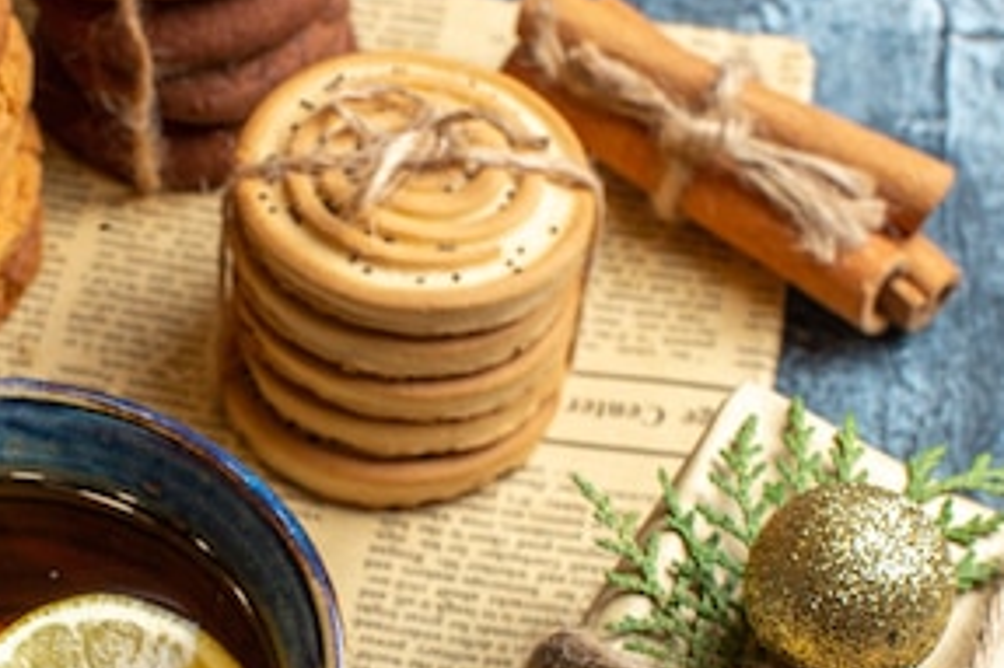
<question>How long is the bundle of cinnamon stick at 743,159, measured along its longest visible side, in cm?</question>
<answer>Approx. 9.3 cm.</answer>
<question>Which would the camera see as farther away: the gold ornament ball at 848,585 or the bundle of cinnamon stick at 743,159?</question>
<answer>The bundle of cinnamon stick.</answer>
